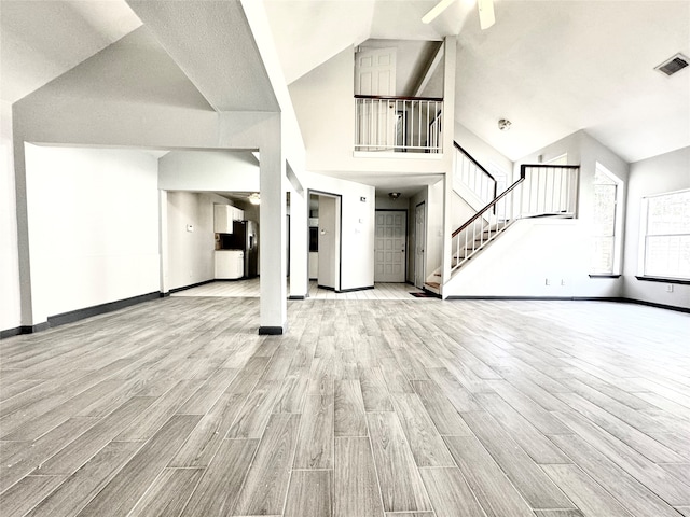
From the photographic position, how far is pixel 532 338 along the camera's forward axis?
3.41m

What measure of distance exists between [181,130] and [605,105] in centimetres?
667

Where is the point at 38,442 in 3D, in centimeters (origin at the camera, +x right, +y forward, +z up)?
(-157, 152, -94)

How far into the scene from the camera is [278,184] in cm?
334

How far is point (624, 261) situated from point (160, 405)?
8.10 m

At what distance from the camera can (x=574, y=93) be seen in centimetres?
521

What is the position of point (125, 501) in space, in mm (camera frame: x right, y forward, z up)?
(-862, 1163, -956)

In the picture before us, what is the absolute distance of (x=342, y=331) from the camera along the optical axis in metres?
3.62

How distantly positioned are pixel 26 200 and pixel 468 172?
26.1 ft

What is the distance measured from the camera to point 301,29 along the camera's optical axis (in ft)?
13.6

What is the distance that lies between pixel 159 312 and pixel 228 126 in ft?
9.96

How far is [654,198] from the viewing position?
558 centimetres

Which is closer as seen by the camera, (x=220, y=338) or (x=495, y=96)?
(x=220, y=338)

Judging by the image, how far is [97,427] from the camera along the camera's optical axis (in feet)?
5.42

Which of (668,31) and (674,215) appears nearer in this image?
(668,31)

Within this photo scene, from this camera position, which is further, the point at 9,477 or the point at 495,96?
the point at 495,96

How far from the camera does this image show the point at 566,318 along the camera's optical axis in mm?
4445

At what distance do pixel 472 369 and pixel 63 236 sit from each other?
16.4ft

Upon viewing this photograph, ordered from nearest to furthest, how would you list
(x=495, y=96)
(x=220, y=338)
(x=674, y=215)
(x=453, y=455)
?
(x=453, y=455), (x=220, y=338), (x=674, y=215), (x=495, y=96)

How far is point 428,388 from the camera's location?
2156 millimetres

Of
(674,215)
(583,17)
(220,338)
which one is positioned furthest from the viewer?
(674,215)

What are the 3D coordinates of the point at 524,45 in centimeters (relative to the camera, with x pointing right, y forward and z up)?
(306, 505, 363)

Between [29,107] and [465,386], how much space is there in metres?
5.17
